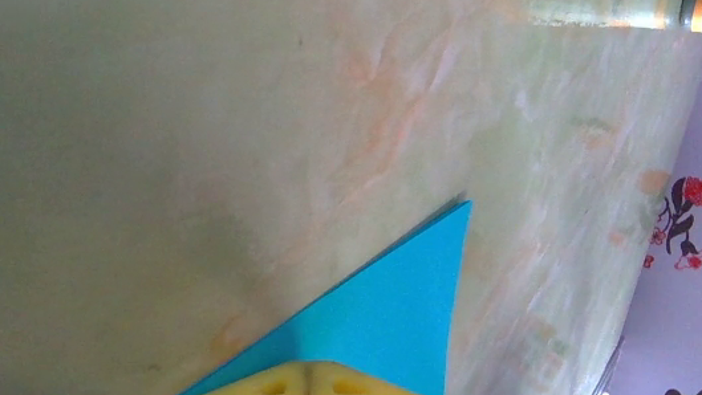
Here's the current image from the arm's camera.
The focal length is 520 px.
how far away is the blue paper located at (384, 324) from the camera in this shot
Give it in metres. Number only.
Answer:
0.116
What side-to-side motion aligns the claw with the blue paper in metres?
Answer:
right 0.017
